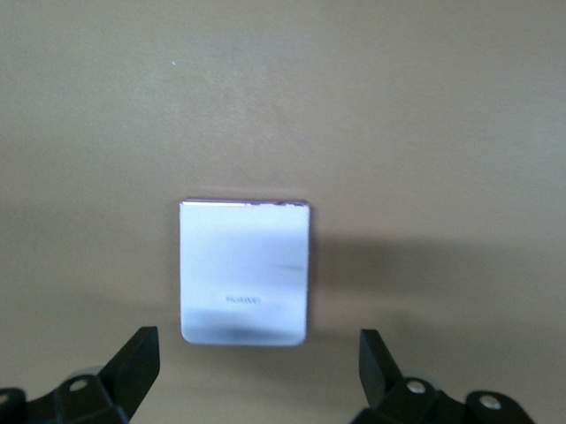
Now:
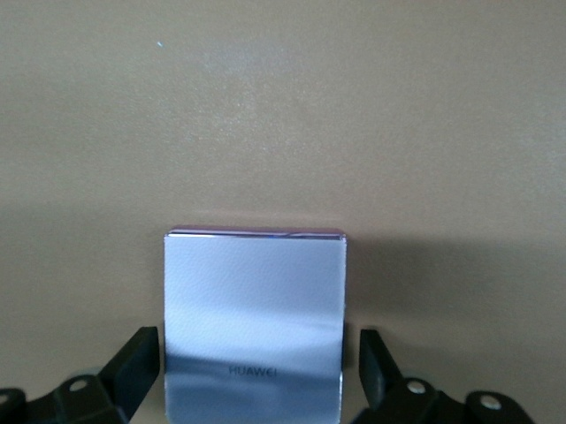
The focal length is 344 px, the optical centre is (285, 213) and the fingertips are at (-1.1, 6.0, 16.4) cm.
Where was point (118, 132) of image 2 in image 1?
[142, 128]
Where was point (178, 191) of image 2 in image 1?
[187, 172]
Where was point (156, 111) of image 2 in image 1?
[171, 113]
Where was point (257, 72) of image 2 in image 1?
[247, 85]
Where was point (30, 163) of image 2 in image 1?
[76, 151]
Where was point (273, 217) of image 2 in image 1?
[258, 192]
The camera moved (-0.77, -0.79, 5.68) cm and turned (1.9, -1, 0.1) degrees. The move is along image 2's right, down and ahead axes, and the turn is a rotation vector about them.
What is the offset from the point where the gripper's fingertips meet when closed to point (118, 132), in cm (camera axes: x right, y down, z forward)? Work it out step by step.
In image 1: (142, 128)
Lens distortion: small
Corrected for the turn = (142, 128) rotated by (-1.9, 1, -0.1) degrees = (150, 141)
Shift in x = 150 - 118 = 32 px
Pixels from centre = 150 - 285 = -135 px
Depth = (focal length * move right - pixels from centre * move ahead) / shift = (344 * (-0.77) - (-135) * 5.68) / 32 = (-264.88 - (-766.8)) / 32 = 501.92 / 32 = 15.7 cm
Right of the camera = (x - centre x) * depth / focal length = (118 - 285) * 15.7 / 344 = -7.6 cm
Down from the camera = (y - centre y) * depth / focal length = (132 - 213) * 15.7 / 344 = -3.7 cm
Offset = (right, down, depth) - fingertips = (-7.6, -3.7, 15.7) - (-1.1, 6.0, 16.4) = (-6.5, -9.7, -0.7) cm
Between the fingers? no
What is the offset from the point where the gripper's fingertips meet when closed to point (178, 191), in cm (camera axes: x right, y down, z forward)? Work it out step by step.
In image 1: (187, 172)
Lens distortion: small
Corrected for the turn = (187, 172) rotated by (-1.9, 1, -0.1) degrees = (194, 184)
Shift in x = 194 - 178 = 16 px
Pixels from centre = 194 - 285 = -91 px
Depth = (focal length * move right - pixels from centre * move ahead) / shift = (344 * (-0.77) - (-91) * 5.68) / 16 = (-264.88 - (-516.88)) / 16 = 252 / 16 = 15.8 cm
Right of the camera = (x - centre x) * depth / focal length = (178 - 285) * 15.8 / 344 = -4.9 cm
Down from the camera = (y - centre y) * depth / focal length = (191 - 213) * 15.8 / 344 = -1.0 cm
Offset = (right, down, depth) - fingertips = (-4.9, -1.0, 15.8) - (-1.1, 6.0, 16.4) = (-3.8, -7.0, -0.6) cm
Between the fingers? no
